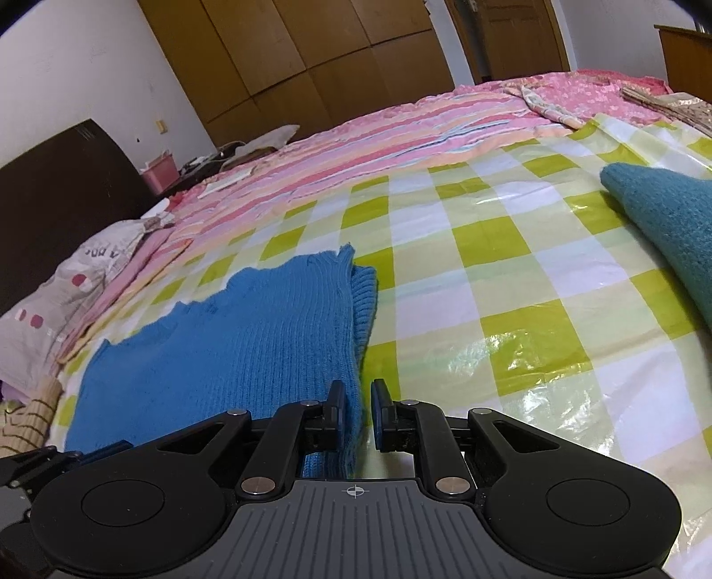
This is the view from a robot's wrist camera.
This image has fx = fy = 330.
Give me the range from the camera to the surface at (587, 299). It's roughly 17.1 centimeters from the lens.
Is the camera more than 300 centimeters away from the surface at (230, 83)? no
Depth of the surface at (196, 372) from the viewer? Depth: 23.0 centimeters.
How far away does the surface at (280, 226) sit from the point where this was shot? Somewhere near 45.2 centimeters.
